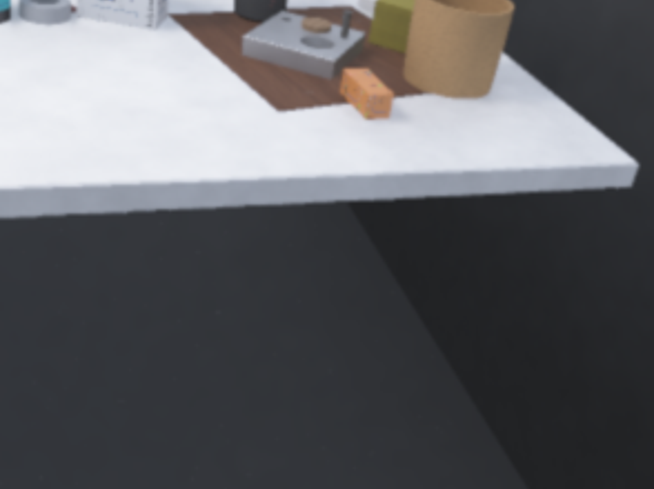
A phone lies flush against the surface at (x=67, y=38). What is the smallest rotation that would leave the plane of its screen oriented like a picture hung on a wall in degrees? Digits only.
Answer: 90
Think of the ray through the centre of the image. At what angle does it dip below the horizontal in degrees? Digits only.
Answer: 33
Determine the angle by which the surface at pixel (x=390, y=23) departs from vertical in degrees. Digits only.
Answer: 0
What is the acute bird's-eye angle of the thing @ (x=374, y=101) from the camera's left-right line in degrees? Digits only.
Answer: 67
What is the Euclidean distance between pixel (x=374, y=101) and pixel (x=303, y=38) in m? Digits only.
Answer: 0.168
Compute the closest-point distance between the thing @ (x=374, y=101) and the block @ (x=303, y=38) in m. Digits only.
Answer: 0.035
